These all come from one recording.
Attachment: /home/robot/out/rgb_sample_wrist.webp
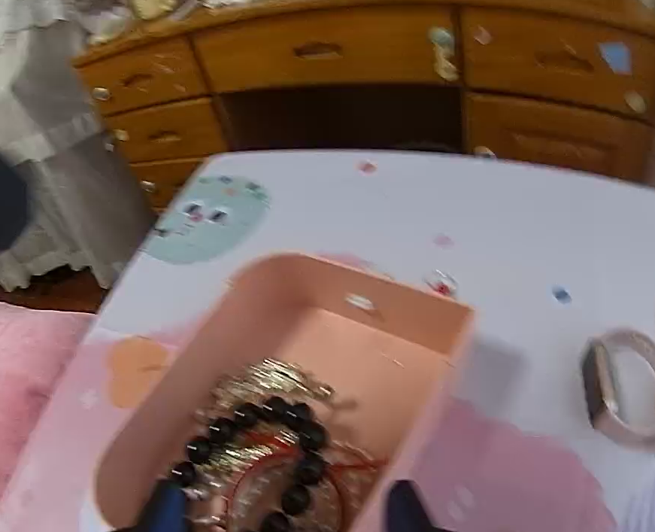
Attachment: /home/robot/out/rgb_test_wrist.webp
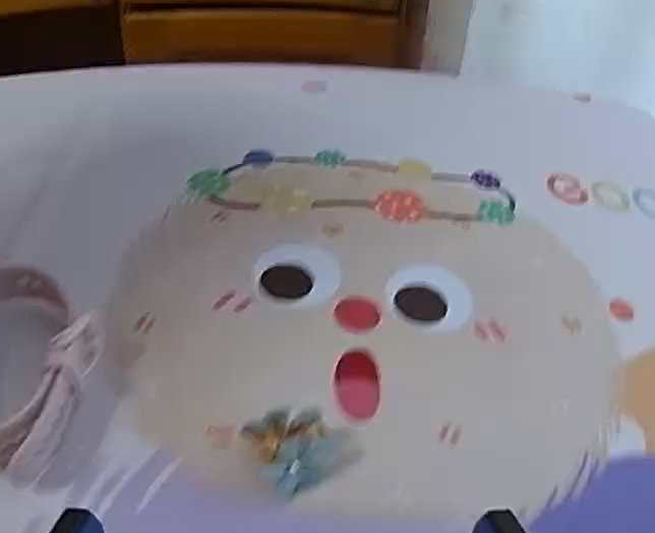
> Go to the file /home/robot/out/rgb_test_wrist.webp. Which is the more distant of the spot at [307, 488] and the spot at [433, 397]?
spot at [433, 397]
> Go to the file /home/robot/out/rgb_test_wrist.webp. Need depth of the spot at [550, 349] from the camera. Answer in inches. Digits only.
7.7
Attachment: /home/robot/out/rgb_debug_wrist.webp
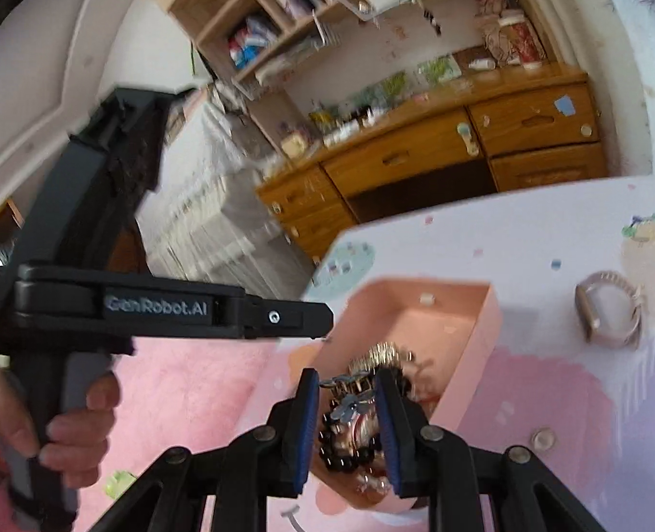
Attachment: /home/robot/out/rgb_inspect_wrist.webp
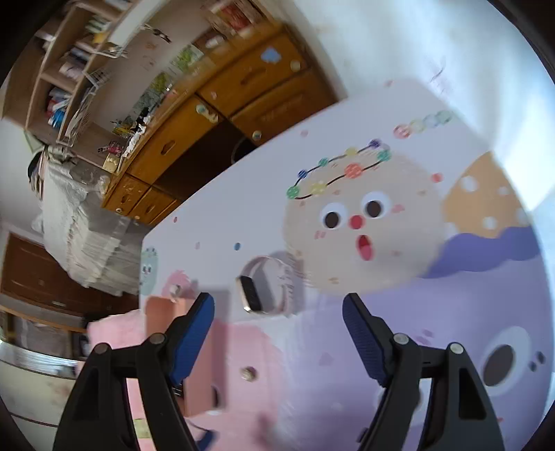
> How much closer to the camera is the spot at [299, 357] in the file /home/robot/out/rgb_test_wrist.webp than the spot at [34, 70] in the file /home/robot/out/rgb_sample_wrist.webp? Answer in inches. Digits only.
28.5
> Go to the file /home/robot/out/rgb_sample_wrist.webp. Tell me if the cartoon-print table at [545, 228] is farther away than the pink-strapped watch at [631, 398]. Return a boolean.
true
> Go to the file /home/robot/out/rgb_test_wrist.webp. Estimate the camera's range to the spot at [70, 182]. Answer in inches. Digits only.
9.7
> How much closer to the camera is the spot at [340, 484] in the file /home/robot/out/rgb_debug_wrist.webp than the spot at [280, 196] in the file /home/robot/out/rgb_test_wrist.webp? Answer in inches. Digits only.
3.0
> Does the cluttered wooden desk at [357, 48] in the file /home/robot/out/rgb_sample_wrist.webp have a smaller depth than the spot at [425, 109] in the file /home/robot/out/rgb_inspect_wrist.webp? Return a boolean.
false
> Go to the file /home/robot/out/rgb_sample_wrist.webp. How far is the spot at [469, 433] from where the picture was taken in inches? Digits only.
8.6
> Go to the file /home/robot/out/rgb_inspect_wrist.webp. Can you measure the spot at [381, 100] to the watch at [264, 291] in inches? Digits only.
11.3
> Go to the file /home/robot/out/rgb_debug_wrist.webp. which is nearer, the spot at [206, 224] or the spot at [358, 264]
spot at [358, 264]
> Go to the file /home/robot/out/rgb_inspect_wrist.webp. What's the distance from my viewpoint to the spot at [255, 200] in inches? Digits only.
11.0
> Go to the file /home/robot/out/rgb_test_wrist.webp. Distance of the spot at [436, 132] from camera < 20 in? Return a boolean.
true
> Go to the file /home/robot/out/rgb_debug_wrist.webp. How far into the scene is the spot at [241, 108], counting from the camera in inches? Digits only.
44.2
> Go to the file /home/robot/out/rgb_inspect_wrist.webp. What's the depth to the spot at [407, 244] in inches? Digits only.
6.4
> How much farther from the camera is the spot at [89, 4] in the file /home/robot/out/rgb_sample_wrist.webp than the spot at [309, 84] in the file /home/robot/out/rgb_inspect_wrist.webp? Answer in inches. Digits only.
15.9
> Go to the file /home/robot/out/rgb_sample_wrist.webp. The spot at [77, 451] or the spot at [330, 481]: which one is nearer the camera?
spot at [330, 481]
